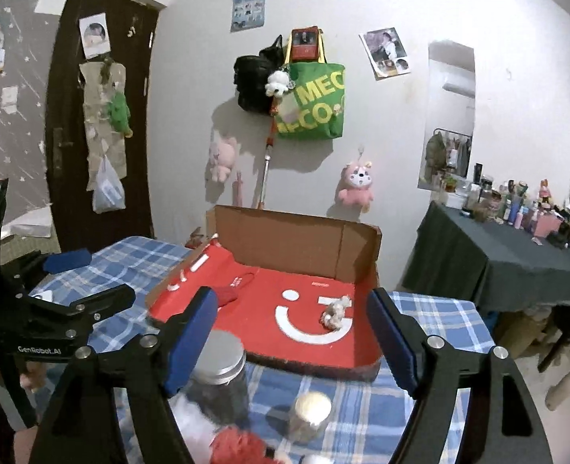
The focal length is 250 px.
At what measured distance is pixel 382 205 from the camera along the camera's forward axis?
1.27 meters

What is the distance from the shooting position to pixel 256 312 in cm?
42.7

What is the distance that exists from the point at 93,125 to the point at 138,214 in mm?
741

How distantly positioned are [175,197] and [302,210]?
0.90 metres

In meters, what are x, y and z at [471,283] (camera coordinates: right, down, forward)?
(0.621, 0.176, 0.642)

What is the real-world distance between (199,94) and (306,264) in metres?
1.31

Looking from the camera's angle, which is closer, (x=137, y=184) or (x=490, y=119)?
(x=490, y=119)

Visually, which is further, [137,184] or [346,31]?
[137,184]

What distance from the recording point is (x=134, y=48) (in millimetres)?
1065

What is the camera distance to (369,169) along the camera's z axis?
1.19m

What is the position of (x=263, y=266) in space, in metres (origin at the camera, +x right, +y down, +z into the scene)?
(-0.049, 0.079, 0.565)

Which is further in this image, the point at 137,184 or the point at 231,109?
the point at 137,184

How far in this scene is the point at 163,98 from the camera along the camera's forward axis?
4.430ft

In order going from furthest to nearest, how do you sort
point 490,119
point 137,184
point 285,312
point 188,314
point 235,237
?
point 137,184, point 490,119, point 235,237, point 285,312, point 188,314

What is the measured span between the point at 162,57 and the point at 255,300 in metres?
1.73

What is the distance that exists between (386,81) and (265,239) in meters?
1.08

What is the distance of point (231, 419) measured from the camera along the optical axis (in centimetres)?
21.5

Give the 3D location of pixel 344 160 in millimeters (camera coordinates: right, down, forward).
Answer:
(310, -375, 1238)

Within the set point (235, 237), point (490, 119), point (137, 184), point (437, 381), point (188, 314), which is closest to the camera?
point (437, 381)

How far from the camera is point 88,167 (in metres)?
1.04

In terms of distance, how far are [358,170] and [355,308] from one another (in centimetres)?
87.8

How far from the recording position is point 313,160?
1.28 m

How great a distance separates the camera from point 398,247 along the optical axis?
132.8 cm
